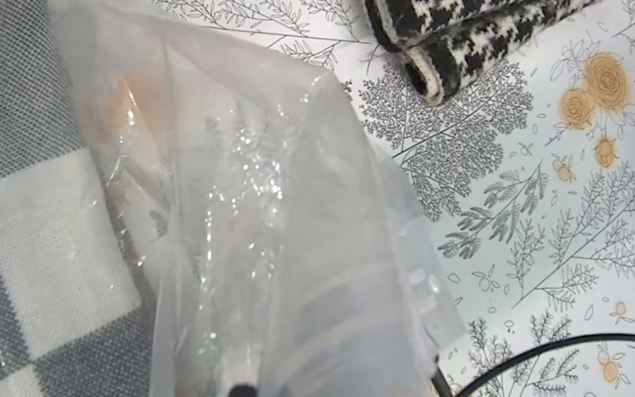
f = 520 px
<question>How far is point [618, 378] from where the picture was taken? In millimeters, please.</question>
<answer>~424 mm.</answer>
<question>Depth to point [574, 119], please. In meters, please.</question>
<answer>~0.431 m.</answer>
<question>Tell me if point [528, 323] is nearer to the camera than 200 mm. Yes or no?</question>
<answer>No.</answer>
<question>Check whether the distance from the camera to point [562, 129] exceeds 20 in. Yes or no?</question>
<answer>No.</answer>
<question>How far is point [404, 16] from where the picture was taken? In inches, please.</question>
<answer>~12.8 in.</answer>
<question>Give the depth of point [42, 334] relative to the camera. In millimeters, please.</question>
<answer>~248 mm.</answer>
